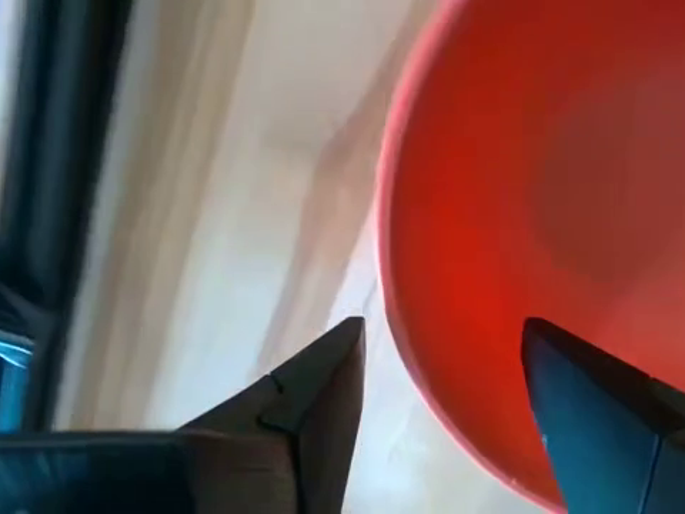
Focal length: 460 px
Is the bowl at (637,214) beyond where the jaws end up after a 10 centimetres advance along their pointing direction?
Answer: nope
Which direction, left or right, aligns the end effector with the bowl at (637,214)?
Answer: right
